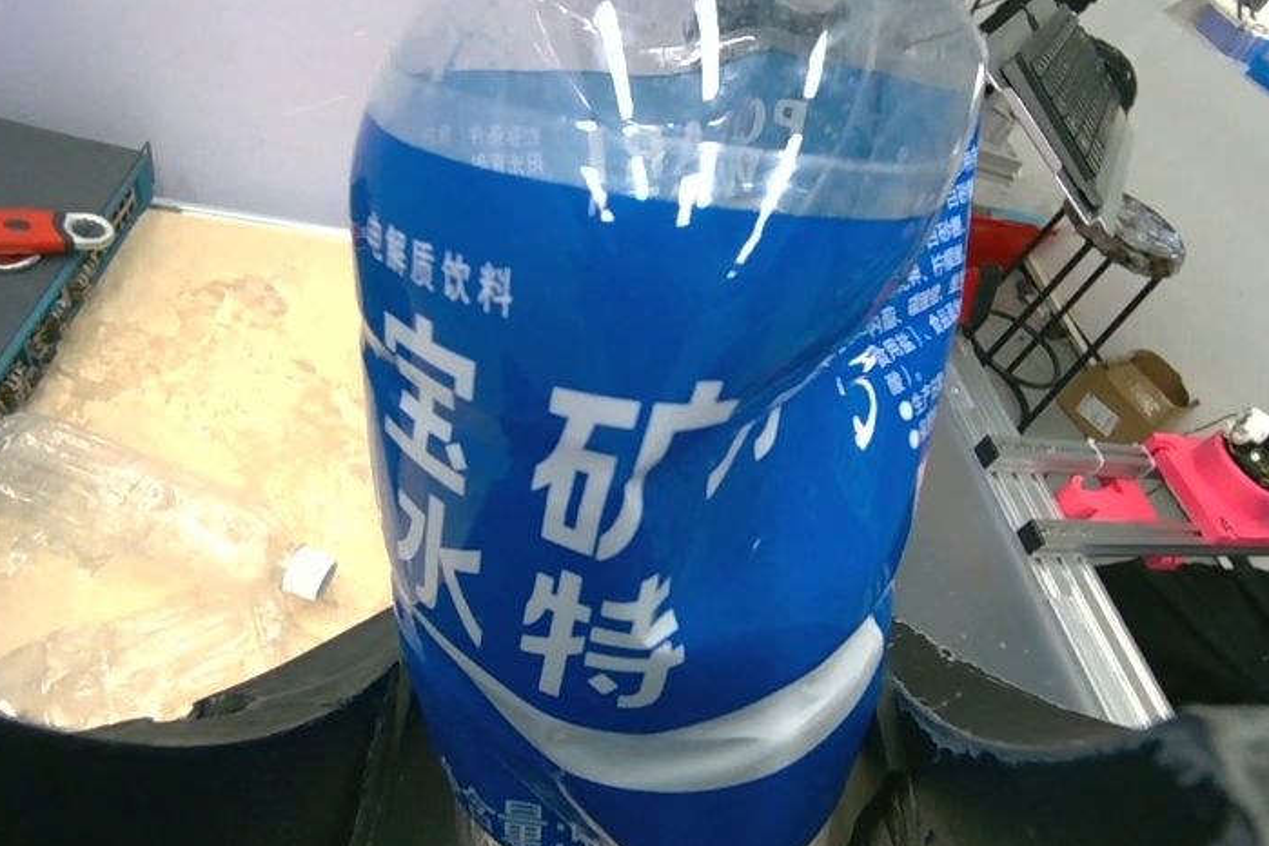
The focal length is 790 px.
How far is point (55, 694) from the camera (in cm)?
43.2
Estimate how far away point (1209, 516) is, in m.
0.903
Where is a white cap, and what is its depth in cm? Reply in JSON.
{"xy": [311, 567], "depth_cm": 50.0}
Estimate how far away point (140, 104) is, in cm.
67.4
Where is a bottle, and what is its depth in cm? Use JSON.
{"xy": [663, 164], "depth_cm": 5.4}
